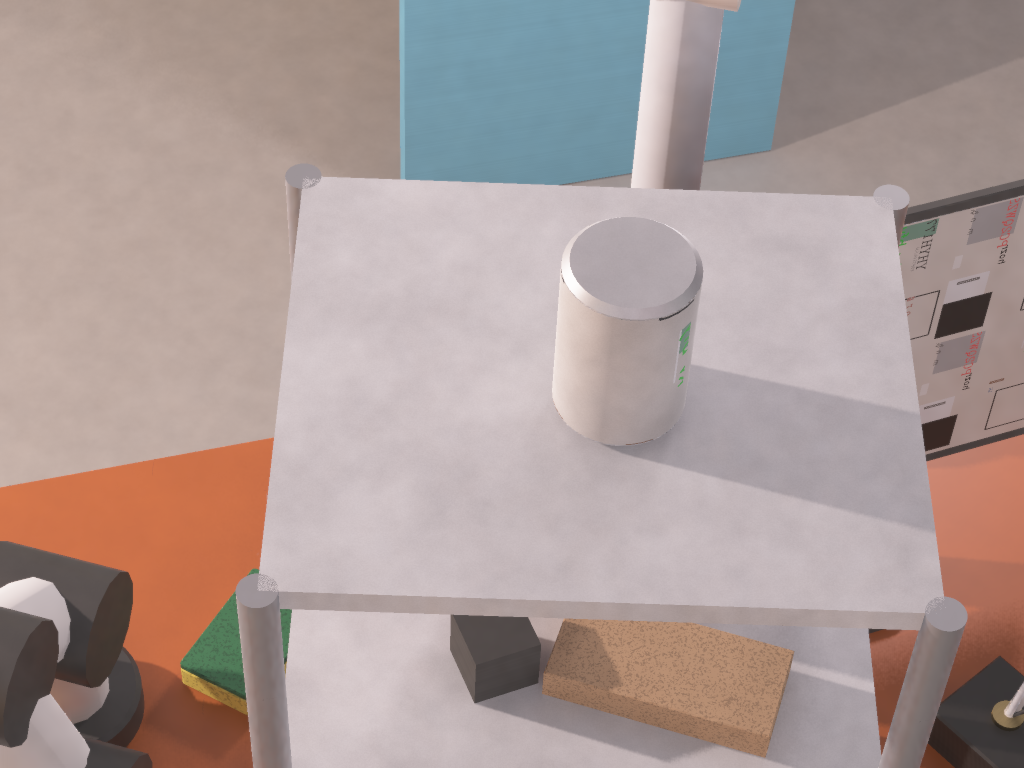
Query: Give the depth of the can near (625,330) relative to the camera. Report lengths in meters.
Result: around 1.16 m
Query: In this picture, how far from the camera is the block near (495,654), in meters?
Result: around 1.33 m
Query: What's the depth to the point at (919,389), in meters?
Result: around 1.79 m
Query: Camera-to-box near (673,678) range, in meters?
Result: around 1.34 m
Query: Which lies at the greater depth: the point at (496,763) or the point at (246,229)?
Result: the point at (246,229)
